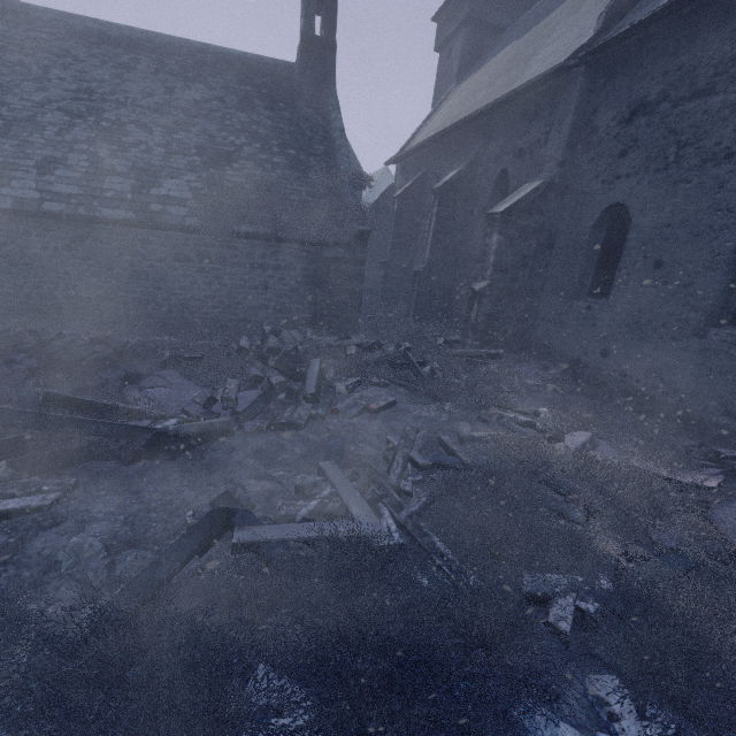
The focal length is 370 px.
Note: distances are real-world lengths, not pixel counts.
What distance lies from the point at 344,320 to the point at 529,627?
9004 mm

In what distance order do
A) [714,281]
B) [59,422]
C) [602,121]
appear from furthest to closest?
[602,121] > [714,281] > [59,422]

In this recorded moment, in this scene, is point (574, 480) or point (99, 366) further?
point (99, 366)

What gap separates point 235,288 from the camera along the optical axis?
33.6 ft

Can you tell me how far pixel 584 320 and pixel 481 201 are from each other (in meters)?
5.74

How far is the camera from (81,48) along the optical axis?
11.6 m

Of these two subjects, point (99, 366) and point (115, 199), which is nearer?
point (99, 366)

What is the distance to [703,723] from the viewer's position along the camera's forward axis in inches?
95.0

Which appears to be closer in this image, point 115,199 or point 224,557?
point 224,557

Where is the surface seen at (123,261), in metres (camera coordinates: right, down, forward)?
(-6.24, -2.71, 9.39)

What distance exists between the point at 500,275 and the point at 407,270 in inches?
334

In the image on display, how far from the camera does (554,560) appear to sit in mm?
3363

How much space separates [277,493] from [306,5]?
16.8 meters

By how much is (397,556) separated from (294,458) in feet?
7.09

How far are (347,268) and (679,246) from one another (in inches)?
286

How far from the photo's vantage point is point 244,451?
5016 millimetres

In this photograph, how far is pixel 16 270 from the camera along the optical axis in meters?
8.92

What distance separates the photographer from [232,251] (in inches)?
390

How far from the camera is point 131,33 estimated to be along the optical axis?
1261 centimetres

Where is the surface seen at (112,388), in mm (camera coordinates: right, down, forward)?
(-3879, 305, 5578)

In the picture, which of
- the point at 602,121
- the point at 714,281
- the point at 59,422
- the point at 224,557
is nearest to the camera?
the point at 224,557

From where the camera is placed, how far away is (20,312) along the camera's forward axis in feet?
30.2

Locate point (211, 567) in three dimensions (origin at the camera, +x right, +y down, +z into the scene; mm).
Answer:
(-1373, 1745, 3219)
